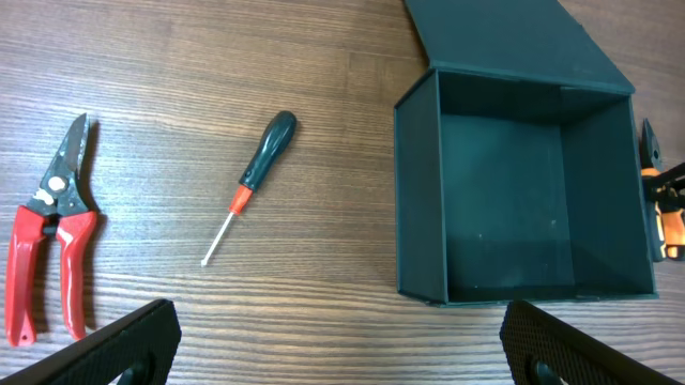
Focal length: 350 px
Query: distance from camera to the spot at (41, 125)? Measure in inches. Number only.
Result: 11
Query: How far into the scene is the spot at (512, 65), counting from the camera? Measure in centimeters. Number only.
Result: 29
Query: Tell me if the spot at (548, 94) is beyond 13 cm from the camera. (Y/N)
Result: Y
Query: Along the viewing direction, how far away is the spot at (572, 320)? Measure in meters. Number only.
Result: 0.35
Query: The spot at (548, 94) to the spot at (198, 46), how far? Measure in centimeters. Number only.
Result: 31
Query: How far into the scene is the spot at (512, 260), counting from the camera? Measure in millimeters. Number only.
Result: 345
